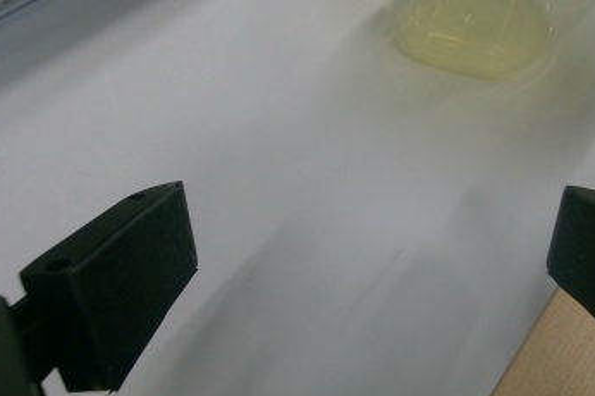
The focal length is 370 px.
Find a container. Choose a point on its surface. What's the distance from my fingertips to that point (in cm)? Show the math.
Where the fingertips would meet: at (362, 190), depth ≈ 10.8 cm
Container: at (473, 35), depth ≈ 17.1 cm
Forward = object depth − fingertip depth = 17.1 − 10.8 = 6.3 cm
Right of the fingertips ≈ 5.4 cm
Down from the fingertips ≈ -7.4 cm
Straight-line distance = √(forward² + right² + down²) = √(6.3² + 5.4² + (-7.4)²) = 11.1 cm
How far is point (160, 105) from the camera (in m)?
0.150
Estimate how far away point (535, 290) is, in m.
0.120
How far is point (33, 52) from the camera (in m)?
0.161
